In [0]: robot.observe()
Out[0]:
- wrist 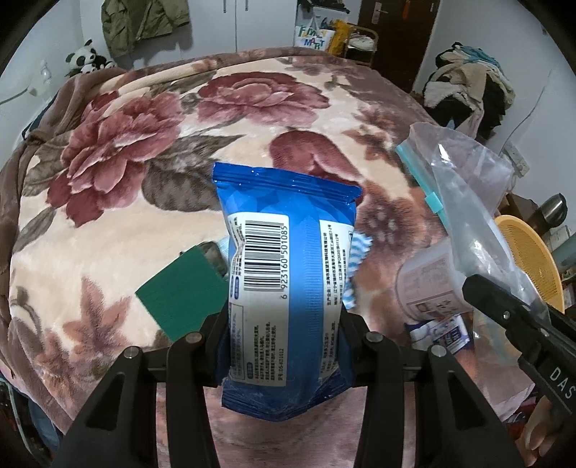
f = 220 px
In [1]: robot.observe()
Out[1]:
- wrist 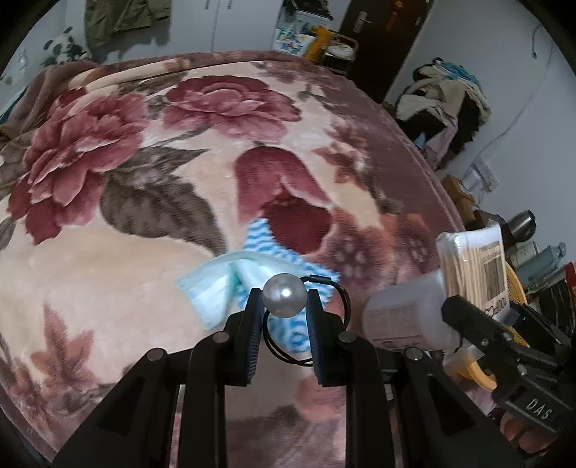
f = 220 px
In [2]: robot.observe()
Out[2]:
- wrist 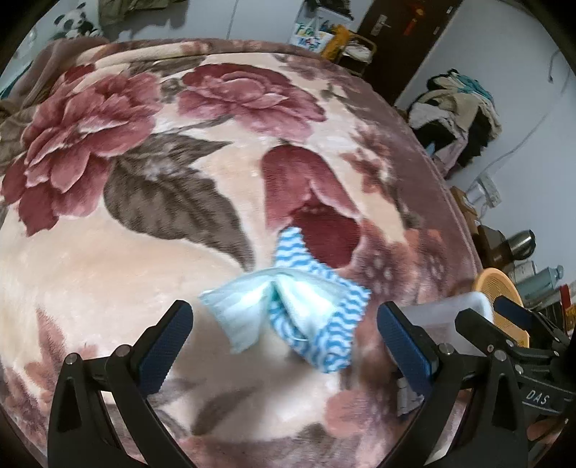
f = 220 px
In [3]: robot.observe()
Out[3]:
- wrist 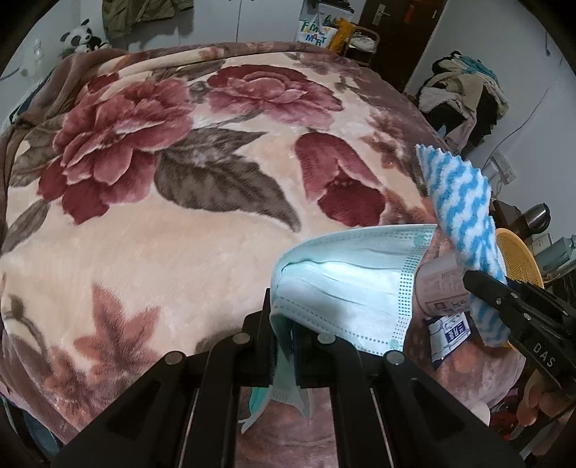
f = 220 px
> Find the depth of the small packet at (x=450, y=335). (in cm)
approx. 27.8cm
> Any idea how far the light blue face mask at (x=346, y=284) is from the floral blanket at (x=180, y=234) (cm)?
approx. 27.0cm
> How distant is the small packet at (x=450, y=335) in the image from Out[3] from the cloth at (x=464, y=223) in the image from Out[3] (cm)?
approx. 28.1cm
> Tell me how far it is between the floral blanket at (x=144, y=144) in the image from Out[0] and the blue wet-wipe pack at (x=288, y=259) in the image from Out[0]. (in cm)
approx. 57.4cm
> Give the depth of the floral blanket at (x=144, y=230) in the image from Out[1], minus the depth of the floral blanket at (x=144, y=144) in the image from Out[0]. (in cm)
-14.3cm
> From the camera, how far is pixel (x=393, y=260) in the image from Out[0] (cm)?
approx. 30.4cm
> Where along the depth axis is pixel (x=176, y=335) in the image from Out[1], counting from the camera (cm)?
approx. 23.7cm
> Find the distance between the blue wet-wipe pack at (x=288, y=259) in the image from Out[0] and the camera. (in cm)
approx. 8.6cm
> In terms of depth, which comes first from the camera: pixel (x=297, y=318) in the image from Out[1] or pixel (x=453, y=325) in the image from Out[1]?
pixel (x=453, y=325) in the image from Out[1]
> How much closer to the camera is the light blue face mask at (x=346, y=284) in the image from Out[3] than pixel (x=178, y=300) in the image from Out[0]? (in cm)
11.8cm
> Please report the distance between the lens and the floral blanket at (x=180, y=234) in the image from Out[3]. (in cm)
approx. 29.7cm
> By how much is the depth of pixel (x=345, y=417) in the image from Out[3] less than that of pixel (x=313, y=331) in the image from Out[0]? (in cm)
4.2cm
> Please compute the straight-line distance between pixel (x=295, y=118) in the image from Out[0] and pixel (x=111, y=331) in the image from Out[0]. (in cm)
approx. 58.5cm
